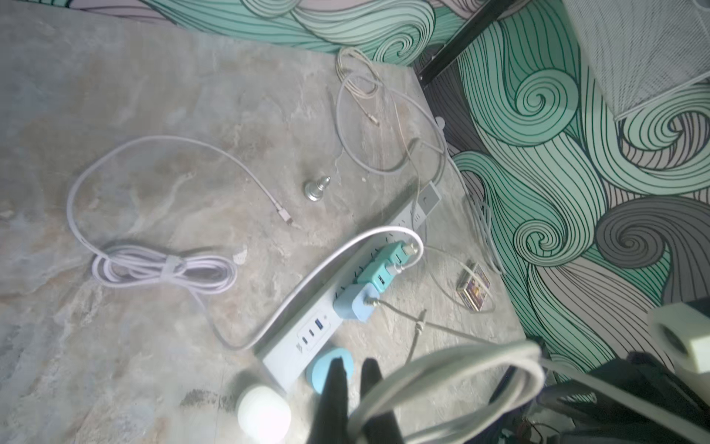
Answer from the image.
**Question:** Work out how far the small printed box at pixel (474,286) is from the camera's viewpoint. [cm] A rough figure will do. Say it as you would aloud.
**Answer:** Fifty-two centimetres.

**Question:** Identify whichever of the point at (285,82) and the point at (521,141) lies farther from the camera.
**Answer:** The point at (521,141).

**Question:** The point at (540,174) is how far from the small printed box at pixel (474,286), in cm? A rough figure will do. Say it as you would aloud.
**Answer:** Thirty centimetres.

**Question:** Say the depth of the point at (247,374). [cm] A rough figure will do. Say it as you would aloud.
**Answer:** Twenty-eight centimetres.

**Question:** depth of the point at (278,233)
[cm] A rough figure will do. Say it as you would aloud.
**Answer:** Thirty-four centimetres.

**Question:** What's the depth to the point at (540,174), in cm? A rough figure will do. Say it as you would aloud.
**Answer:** Fifty-eight centimetres.

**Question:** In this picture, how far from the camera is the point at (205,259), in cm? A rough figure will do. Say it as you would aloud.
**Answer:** Twenty-eight centimetres.

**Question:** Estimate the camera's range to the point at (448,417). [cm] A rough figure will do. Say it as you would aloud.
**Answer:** Forty-one centimetres.

